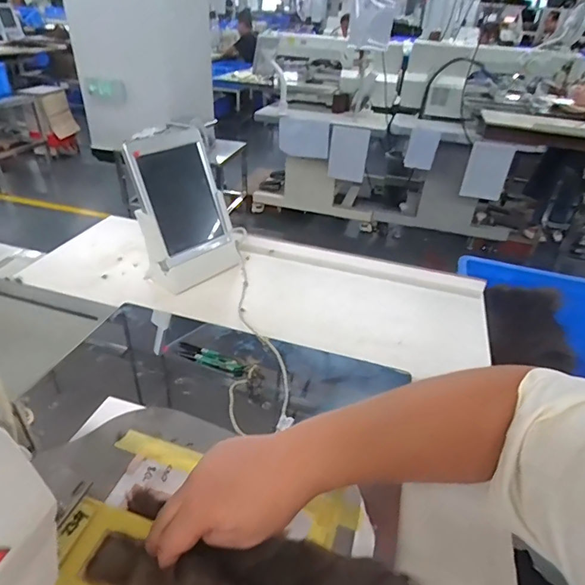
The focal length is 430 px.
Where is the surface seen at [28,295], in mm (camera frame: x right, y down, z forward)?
(-438, 5, 714)

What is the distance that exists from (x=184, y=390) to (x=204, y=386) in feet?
0.079

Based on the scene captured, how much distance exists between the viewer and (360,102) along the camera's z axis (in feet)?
8.257

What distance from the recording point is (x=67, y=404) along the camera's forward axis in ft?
1.675

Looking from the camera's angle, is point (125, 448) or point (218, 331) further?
point (218, 331)

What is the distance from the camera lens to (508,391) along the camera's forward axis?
1.314 feet

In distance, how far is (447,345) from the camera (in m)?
0.688

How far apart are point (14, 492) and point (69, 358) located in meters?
0.404

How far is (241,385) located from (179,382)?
81mm

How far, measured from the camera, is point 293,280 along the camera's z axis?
2.670 ft

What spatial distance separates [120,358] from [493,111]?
227.0 cm

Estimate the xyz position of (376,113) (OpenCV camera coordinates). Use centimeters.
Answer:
(48.1, -102.8, 247.0)

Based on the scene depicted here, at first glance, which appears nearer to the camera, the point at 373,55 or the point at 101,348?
the point at 101,348

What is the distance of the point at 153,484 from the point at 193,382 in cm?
14.3

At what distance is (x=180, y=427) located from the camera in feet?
1.623

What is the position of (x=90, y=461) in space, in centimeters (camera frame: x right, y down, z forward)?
(-21.3, 17.8, 45.3)

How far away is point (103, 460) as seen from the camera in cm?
45.6

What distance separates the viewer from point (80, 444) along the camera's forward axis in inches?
18.43

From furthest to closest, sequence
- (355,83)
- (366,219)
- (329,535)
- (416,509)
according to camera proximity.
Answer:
1. (366,219)
2. (355,83)
3. (416,509)
4. (329,535)

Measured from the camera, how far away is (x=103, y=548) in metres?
0.370

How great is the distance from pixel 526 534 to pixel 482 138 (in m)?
2.181

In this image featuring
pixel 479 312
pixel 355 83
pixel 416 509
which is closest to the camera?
pixel 416 509
